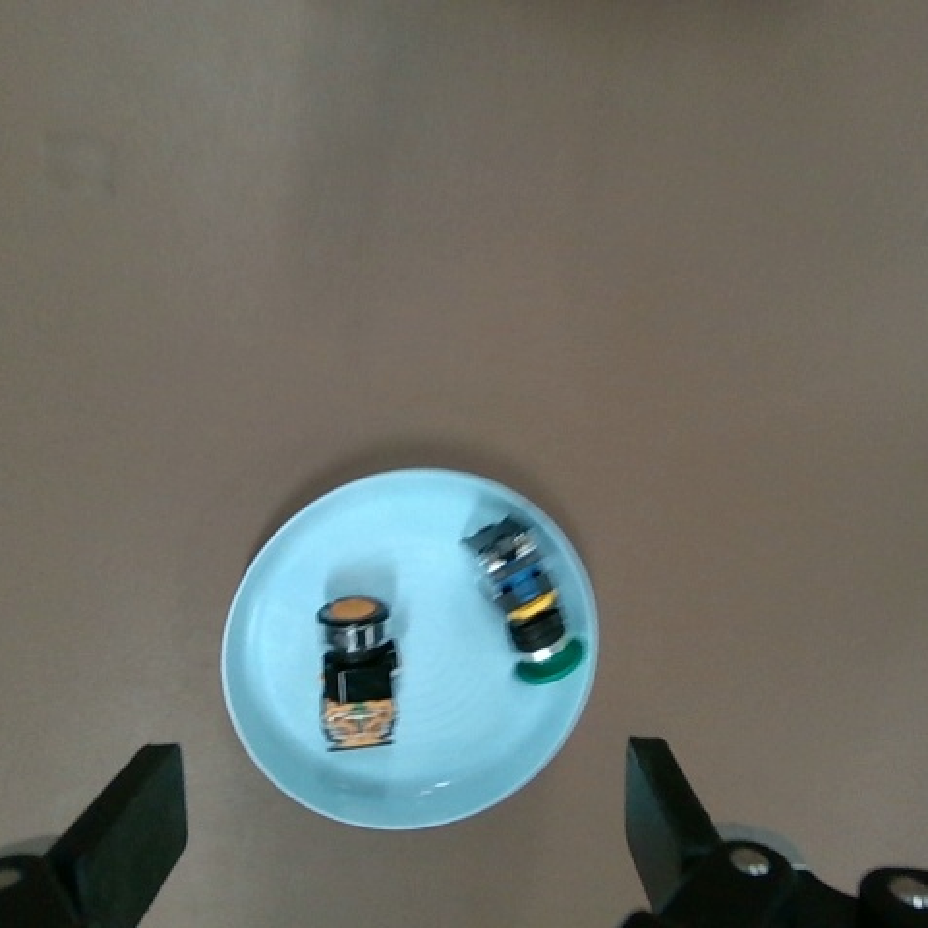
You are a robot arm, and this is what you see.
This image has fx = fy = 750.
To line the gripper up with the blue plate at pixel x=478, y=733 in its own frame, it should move 0.022 metres to the right and 0.098 metres down.
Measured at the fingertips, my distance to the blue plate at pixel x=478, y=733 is 0.248 metres.
